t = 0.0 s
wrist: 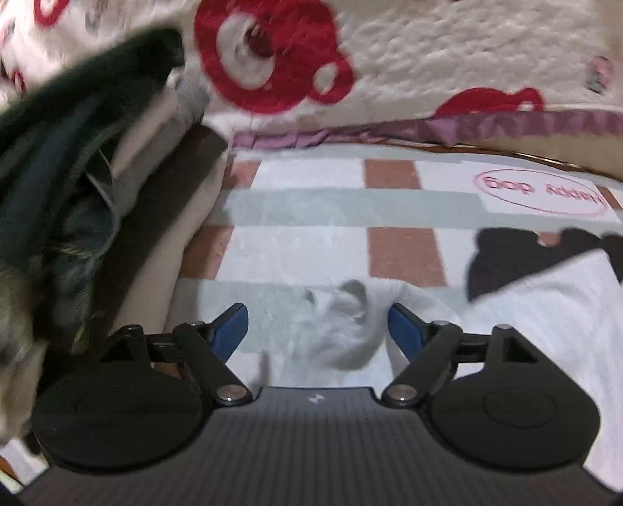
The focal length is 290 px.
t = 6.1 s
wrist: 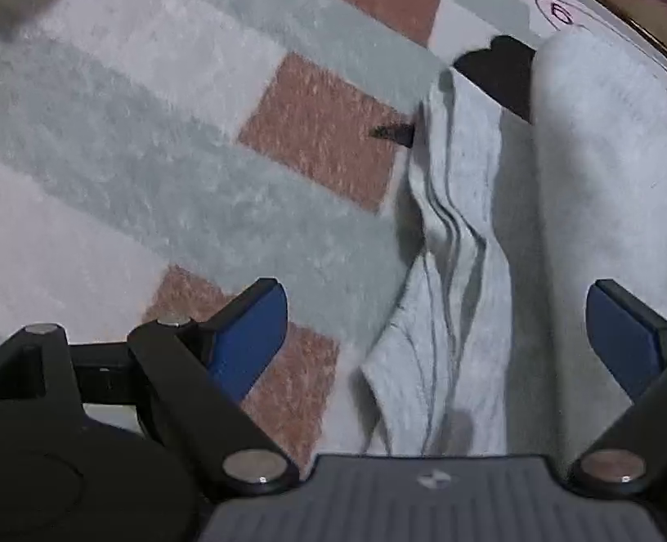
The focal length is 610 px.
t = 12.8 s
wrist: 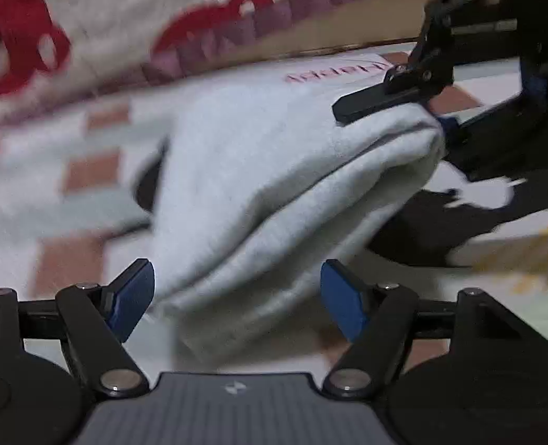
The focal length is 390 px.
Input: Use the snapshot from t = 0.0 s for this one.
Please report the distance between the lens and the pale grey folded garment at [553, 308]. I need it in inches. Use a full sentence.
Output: The estimated depth of the pale grey folded garment at [553, 308] from the camera is 8.3in.
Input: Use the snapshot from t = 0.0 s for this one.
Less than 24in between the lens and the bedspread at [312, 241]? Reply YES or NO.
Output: YES.
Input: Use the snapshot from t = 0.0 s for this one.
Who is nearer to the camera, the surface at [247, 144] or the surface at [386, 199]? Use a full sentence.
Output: Of the surface at [386, 199] and the surface at [247, 144], the one nearer the lens is the surface at [386, 199].
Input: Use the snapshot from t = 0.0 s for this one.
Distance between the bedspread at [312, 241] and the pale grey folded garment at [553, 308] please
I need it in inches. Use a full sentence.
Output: The bedspread at [312, 241] and the pale grey folded garment at [553, 308] are 10.0in apart.
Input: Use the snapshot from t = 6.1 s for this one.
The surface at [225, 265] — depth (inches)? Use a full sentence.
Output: Seen from the camera, the surface at [225, 265] lies at a depth of 8.6in.
